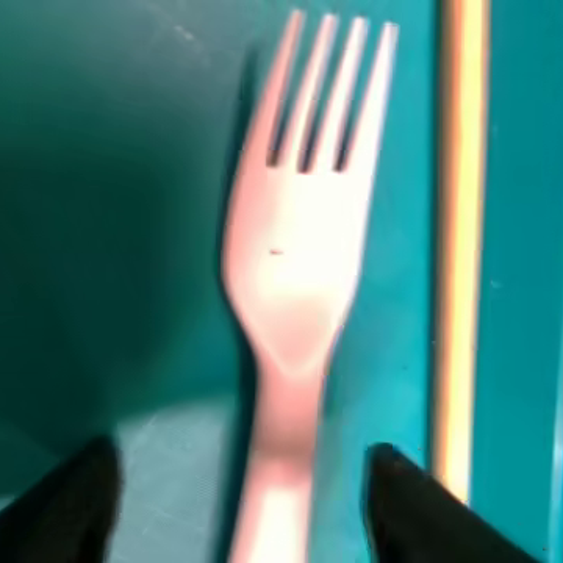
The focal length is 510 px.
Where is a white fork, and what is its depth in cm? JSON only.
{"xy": [296, 227], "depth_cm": 8.9}
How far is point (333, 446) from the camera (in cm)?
10.9
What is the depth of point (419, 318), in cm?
10.6
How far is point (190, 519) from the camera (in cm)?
10.6
